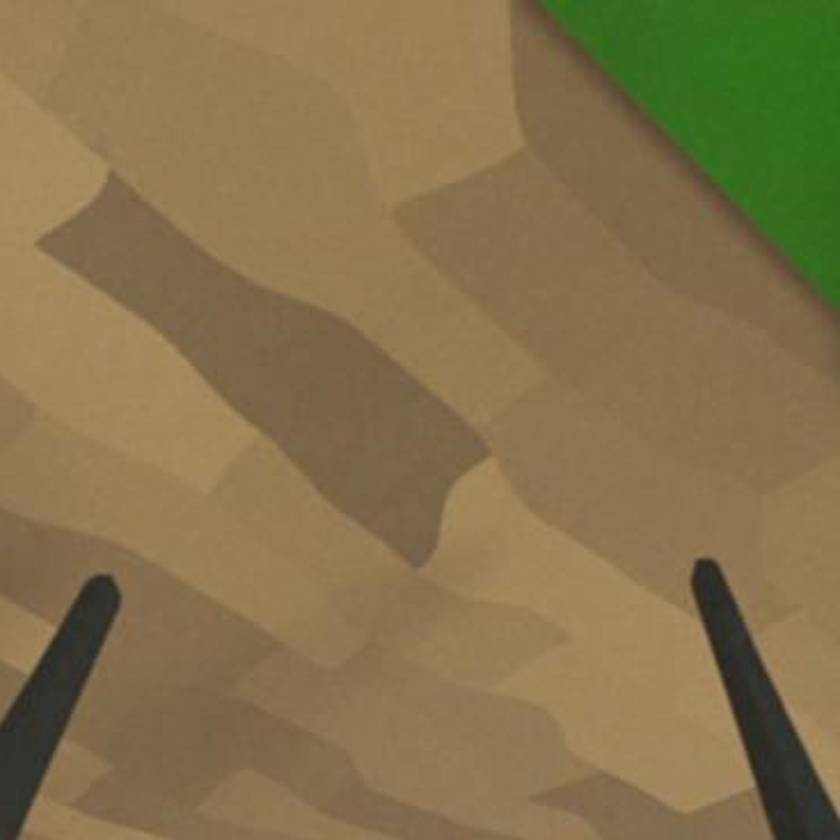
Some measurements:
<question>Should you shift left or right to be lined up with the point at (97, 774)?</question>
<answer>I'm going with left.</answer>
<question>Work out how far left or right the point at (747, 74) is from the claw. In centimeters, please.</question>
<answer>5.1 cm right, more or less.</answer>
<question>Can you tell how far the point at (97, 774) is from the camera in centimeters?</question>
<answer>The point at (97, 774) sits about 22.0 cm away.</answer>
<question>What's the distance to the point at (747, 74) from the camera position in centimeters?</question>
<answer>Approximately 10.0 cm.</answer>
